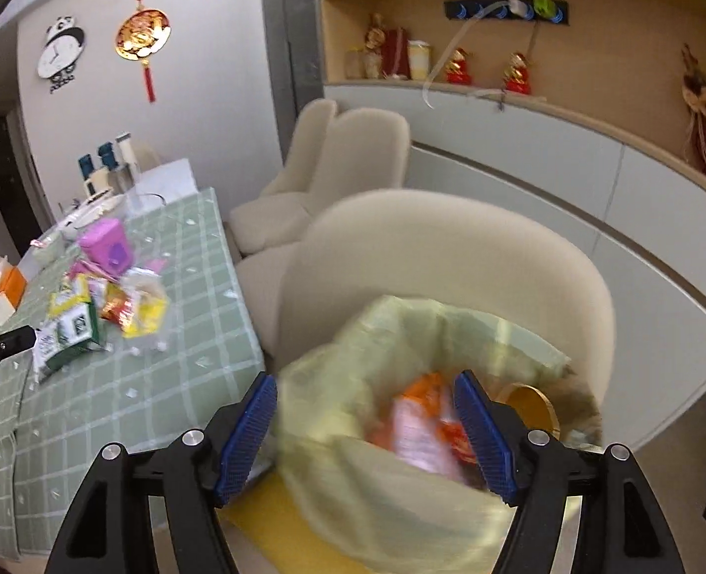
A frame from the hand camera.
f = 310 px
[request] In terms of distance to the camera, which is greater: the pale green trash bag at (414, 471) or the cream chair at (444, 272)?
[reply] cream chair
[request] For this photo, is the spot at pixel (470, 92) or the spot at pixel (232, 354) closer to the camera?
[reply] spot at pixel (232, 354)
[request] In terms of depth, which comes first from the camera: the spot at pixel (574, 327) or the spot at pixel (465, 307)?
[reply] spot at pixel (574, 327)
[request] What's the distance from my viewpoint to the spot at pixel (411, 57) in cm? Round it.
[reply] 96
